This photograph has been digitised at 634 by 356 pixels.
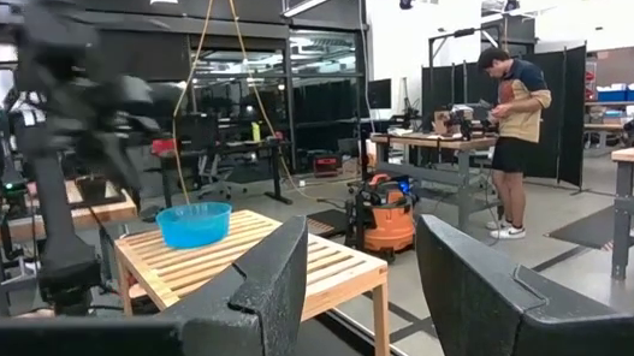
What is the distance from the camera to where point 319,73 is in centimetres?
513.5

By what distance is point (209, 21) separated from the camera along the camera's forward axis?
14.419 feet

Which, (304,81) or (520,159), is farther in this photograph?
(304,81)

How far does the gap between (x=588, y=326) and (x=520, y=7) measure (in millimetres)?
5903

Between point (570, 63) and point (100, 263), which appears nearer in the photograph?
point (100, 263)

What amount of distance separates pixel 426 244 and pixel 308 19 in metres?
5.331

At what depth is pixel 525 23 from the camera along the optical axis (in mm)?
4971

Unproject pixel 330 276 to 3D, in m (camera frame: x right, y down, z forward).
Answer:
(0.017, 0.121, 0.488)

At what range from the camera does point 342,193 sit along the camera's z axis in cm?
456.2

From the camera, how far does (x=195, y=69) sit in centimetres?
441.4

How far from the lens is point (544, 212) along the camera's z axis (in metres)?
3.923

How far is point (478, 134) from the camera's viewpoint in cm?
331.1

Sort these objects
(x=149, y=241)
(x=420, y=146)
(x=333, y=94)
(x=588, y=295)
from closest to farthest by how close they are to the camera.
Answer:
1. (x=149, y=241)
2. (x=588, y=295)
3. (x=420, y=146)
4. (x=333, y=94)

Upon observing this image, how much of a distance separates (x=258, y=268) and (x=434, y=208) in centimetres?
404.5

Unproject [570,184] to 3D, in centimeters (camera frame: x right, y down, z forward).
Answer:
(316.2, 8.2, 472.4)

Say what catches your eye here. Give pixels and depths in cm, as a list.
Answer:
- teal bowl [194, 223]: 61.1 cm

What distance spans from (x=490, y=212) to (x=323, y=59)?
9.346ft

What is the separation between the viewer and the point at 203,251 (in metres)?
0.585
